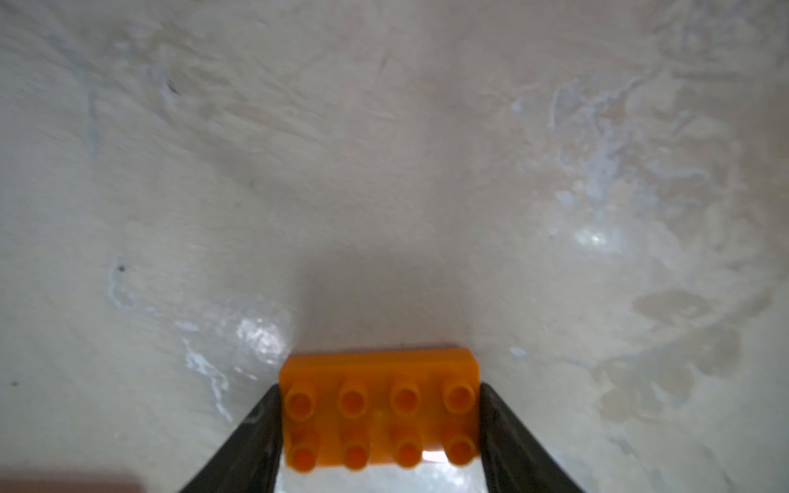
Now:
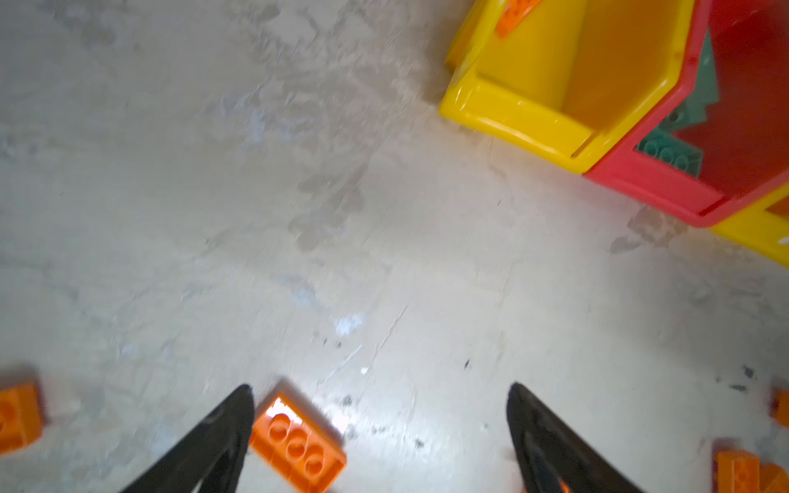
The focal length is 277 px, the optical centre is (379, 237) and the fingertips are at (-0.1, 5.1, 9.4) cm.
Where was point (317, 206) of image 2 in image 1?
[657, 343]
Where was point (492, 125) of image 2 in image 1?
out of view
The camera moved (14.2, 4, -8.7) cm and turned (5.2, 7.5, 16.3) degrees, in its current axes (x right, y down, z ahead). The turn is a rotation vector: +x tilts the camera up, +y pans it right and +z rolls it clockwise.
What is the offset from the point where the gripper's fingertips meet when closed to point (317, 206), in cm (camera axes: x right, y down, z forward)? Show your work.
Same point in image 1: (657, 343)
Lens distortion: small
With the camera's turn undone = (657, 343) rotated by (-5.2, -7.5, -16.3) degrees = (617, 287)
Disparity in x = 617 - 317 = 300 px
Pixels from centre = 617 - 379 = 238 px
Depth = (focal length × move right - pixels from centre × move ahead) / disparity = (277 × 14.2 - 238 × (-8.7)) / 300 = (3933.4 - (-2070.6)) / 300 = 6004 / 300 = 20.0 cm
Right of the camera = (x - centre x) × depth / focal length = (317 - 379) × 20.0 / 277 = -4.5 cm
Down from the camera = (y - centre y) × depth / focal length = (206 - 237) × 20.0 / 277 = -2.2 cm
From the fingertips = (right, down, depth) - fingertips = (-4.5, -2.2, 20.0) - (-0.1, 5.1, 9.4) = (-4.4, -7.3, 10.6) cm
Between the fingers? no
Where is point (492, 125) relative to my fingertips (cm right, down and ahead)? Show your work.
Same point in image 1: out of view, so can't triangulate
Estimated depth ≈ 19.1 cm
Right of the camera ≈ 7.9 cm
Down from the camera ≈ -7.3 cm
From the fingertips = (right, down, depth) - fingertips = (7.9, -7.3, 19.1) - (-0.1, 5.1, 9.4) = (8.0, -12.4, 9.7) cm
Between the fingers? no
